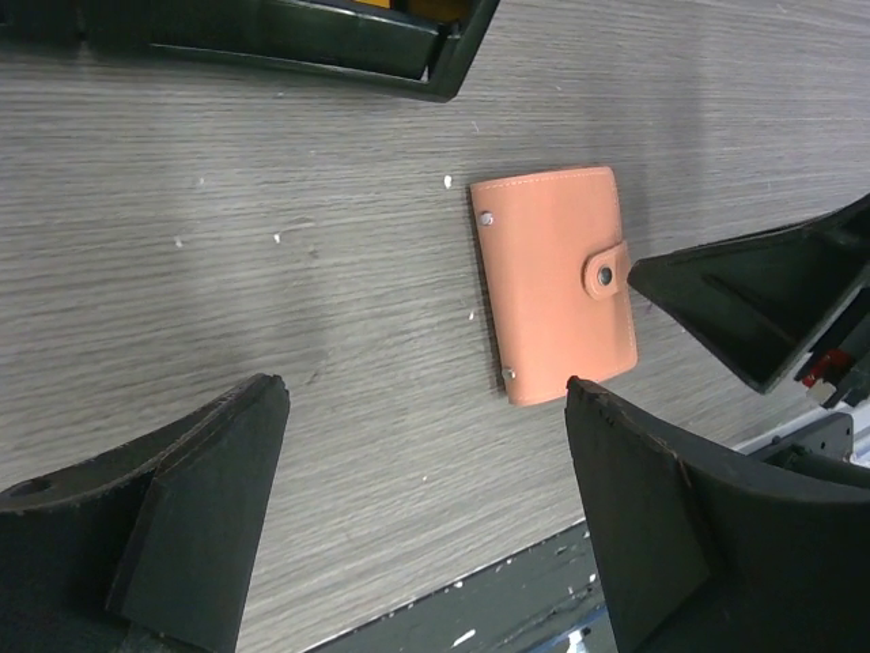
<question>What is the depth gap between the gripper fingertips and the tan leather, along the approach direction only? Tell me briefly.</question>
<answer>0.107 meters more.</answer>
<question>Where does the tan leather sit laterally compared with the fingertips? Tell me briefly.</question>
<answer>Probably 0.057 meters right.</answer>
